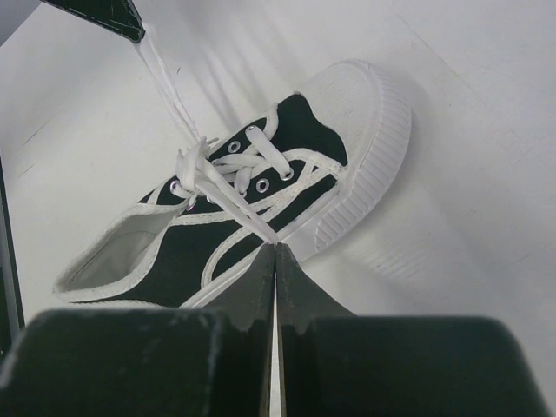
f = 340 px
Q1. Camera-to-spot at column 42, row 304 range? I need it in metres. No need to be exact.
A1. about 0.33m

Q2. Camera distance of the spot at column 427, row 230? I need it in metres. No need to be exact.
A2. about 0.20m

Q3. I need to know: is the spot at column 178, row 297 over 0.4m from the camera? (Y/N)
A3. N

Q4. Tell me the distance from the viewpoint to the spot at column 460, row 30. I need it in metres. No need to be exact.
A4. about 0.22m

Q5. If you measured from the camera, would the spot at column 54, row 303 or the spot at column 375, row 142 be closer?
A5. the spot at column 375, row 142

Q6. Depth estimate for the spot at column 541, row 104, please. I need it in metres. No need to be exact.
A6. about 0.19m

